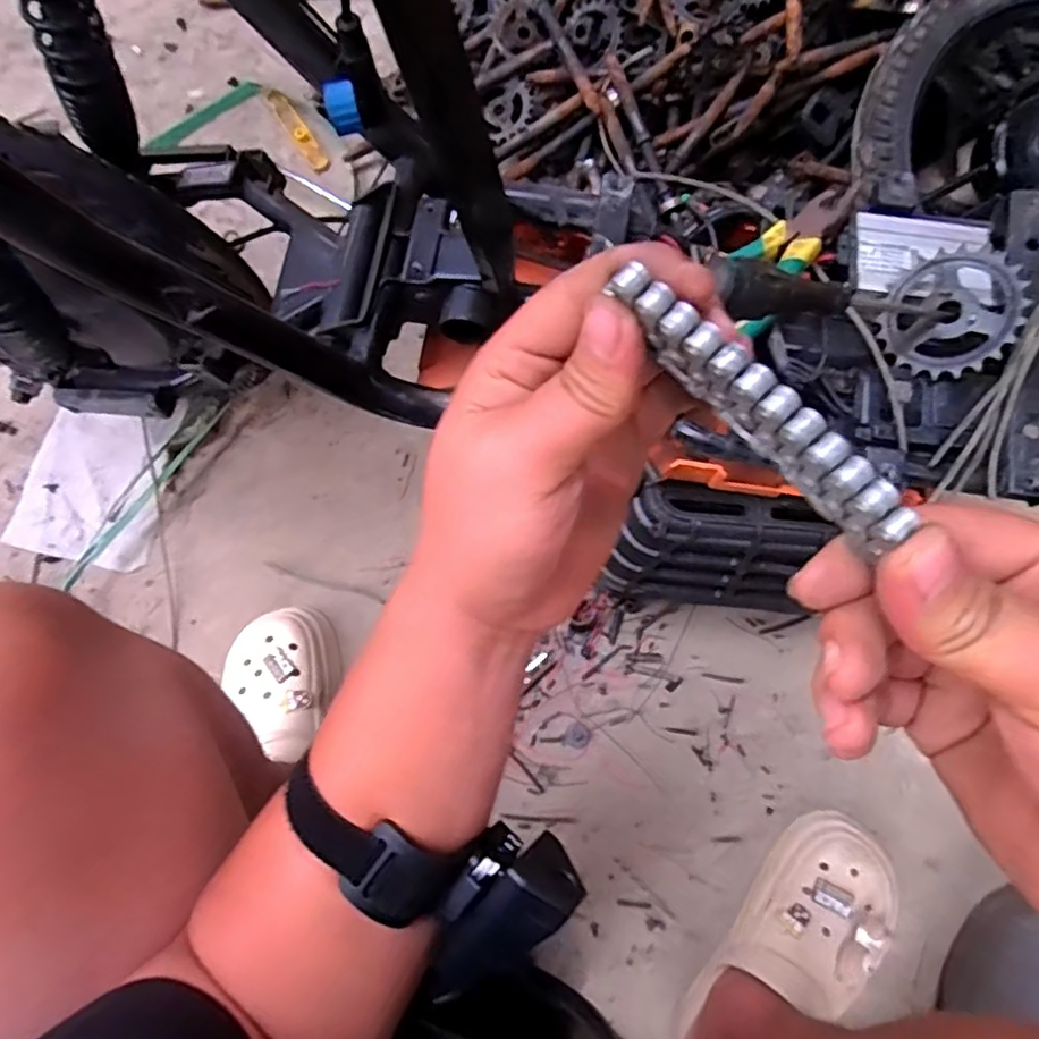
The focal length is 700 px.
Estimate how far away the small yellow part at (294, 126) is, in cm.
94.7
